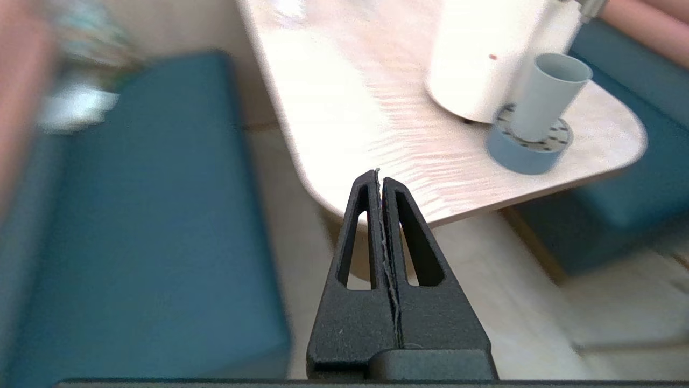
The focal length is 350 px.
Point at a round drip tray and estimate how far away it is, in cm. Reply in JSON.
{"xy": [529, 158], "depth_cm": 51.7}
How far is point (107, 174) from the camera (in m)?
0.89
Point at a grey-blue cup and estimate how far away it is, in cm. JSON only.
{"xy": [570, 70], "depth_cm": 45.5}
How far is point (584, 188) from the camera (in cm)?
94.5
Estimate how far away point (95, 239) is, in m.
0.77
